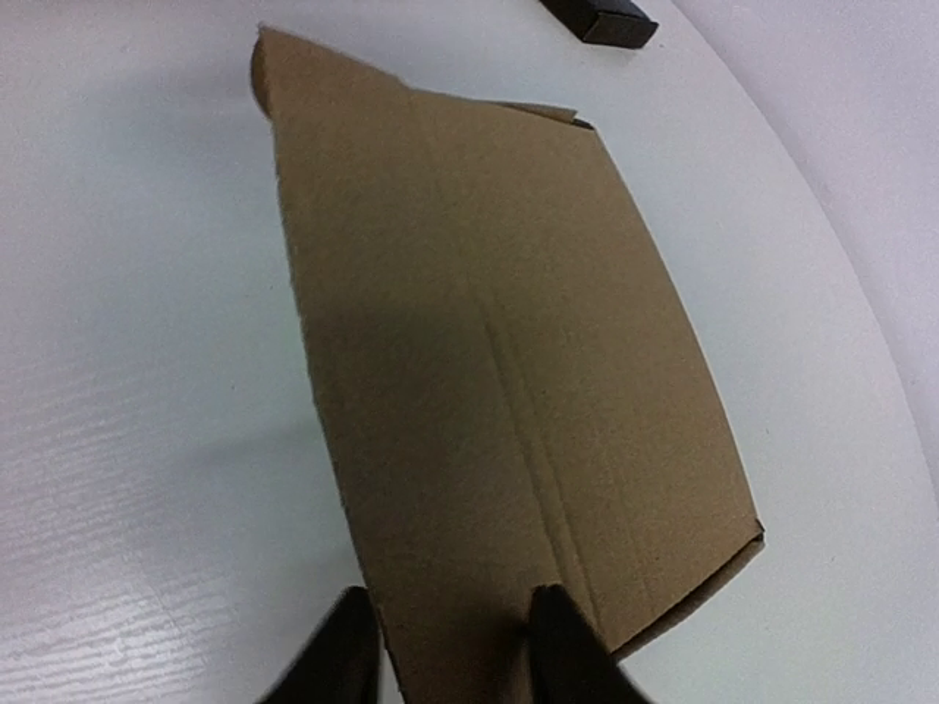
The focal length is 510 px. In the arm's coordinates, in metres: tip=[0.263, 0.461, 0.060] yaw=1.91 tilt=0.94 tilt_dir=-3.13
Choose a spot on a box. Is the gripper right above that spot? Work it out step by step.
Box: pixel (525, 429)
Going straight down, the gripper lands at: (455, 610)
Offset right in the image ≈ 0.021 m
Offset up in the image ≈ 0.041 m
Image right, in the arm's axes = (cos(yaw), sin(yaw)) = (cos(1.91), sin(1.91)) = (-0.333, 0.943)
Image up, in the arm's axes = (-sin(yaw), cos(yaw)) = (-0.943, -0.333)
Move = offset right × image right + offset up × image up = 0.021 × (-0.333, 0.943) + 0.041 × (-0.943, -0.333) = (-0.046, 0.006) m
Goal = tip + move = (0.263, 0.461) + (-0.046, 0.006) = (0.217, 0.467) m
Length of the move = √((-0.046)² + 0.006²) = 0.046 m
Lined up (within 0.02 m)? 0.046 ≥ 0.02, so no
